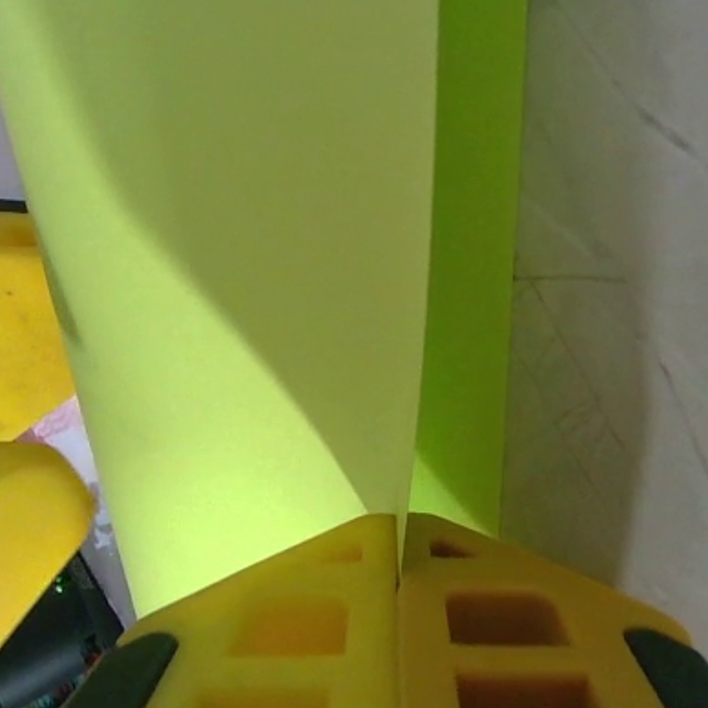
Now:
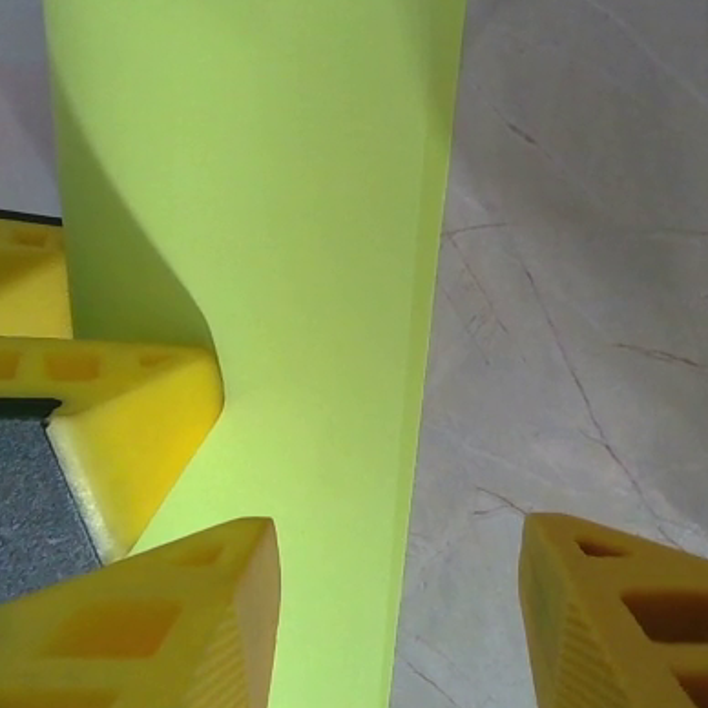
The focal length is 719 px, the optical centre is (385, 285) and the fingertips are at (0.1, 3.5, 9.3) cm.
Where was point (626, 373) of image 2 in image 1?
out of view
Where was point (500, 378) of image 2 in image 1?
[609, 508]
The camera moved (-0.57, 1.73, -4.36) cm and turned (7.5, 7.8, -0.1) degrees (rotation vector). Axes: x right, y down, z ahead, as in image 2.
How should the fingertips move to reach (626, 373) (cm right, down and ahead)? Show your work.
Same point in image 1: out of view, so can't triangulate
Depth by eye ≈ 9.9 cm
Right of the camera = (x - centre x) · depth / focal length = (626 - 385) · 9.9 / 719 = 3.3 cm
Down from the camera = (y - centre y) · depth / focal length = (373 - 285) · 9.9 / 719 = 1.2 cm
From the fingertips = (right, down, depth) - fingertips = (3.3, 1.2, 9.9) - (0.1, 3.5, 9.3) = (3.2, -2.3, 0.6) cm
Is that point where the fingertips would close? no
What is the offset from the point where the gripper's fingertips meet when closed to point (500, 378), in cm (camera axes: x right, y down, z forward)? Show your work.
Same point in image 1: (609, 508)
Lens distortion: small
Without the rotation = (609, 508) rotated by (-7.5, -7.8, 0.1) degrees = (513, 607)
Shift in y = 607 - 378 = 229 px
Pixels from centre = 607 - 285 = 322 px
Depth = (focal length · move down - pixels from centre · move ahead) / shift = (719 · 1.73 - 322 · (-4.36)) / 229 = (1243.87 - (-1403.92)) / 229 = 2647.79 / 229 = 11.6 cm
Right of the camera = (x - centre x) · depth / focal length = (500 - 385) · 11.6 / 719 = 1.9 cm
Down from the camera = (y - centre y) · depth / focal length = (378 - 285) · 11.6 / 719 = 1.5 cm
From the fingertips = (right, down, depth) - fingertips = (1.9, 1.5, 11.6) - (0.1, 3.5, 9.3) = (1.8, -2.0, 2.3) cm
Is that point where the fingertips would close? no
